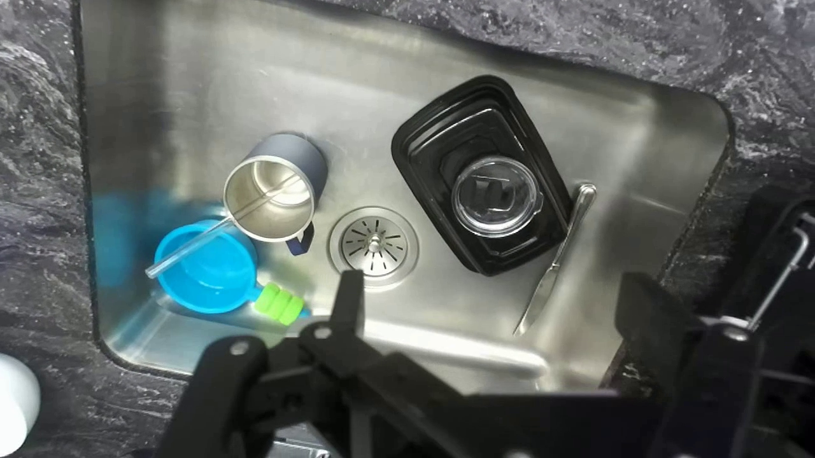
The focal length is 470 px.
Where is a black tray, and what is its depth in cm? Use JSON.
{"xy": [433, 144], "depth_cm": 49.2}
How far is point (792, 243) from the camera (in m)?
0.36
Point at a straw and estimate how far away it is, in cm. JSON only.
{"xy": [216, 229], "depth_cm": 54.5}
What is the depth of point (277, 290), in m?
0.57
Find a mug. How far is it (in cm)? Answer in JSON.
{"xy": [305, 158], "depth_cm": 49.5}
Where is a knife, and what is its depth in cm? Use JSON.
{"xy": [564, 245], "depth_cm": 57.0}
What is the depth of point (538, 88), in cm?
49.7
